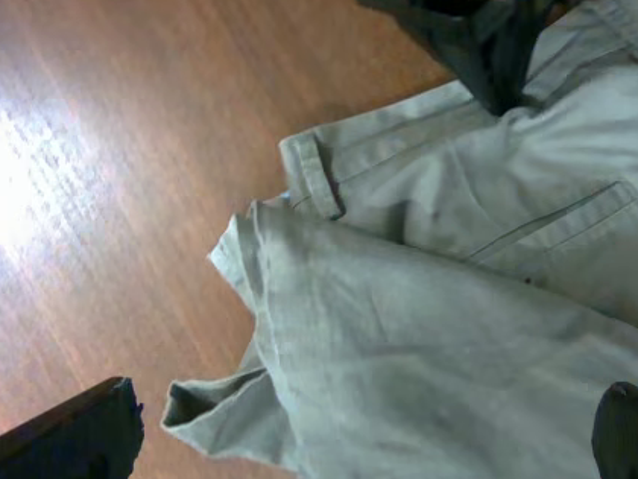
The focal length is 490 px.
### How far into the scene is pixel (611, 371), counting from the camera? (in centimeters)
21.8 cm

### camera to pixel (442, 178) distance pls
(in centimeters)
25.6 cm

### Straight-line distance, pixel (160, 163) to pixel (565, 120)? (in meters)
0.224 m

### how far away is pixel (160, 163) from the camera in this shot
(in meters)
0.293 m

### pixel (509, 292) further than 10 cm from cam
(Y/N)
Y

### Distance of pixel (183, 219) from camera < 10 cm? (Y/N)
N

